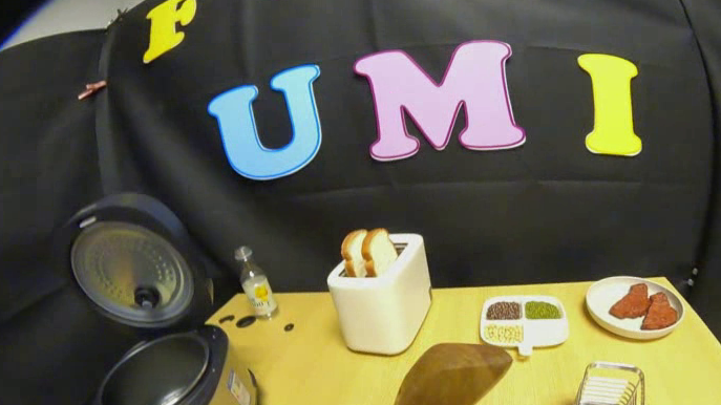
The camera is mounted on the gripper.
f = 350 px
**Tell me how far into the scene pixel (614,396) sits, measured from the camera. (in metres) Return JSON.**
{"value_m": 0.250}

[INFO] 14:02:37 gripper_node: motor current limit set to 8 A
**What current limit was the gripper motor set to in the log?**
8 A

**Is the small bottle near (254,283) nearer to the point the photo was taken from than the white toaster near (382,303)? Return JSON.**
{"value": false}

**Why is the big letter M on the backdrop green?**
The letter M is not green; it is pinkish purple.

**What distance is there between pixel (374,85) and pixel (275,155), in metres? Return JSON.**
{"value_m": 0.313}

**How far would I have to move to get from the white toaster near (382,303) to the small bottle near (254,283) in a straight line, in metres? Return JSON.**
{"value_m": 0.364}

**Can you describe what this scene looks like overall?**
A light wooden table holds several kitchen items and foods, including an open rice cooker, an appliance with bread in it and some plates of food. Behind it hangs a black cloth decorated with large colorful letters. A dark brown wooden object pokes up at the bottom of the view.

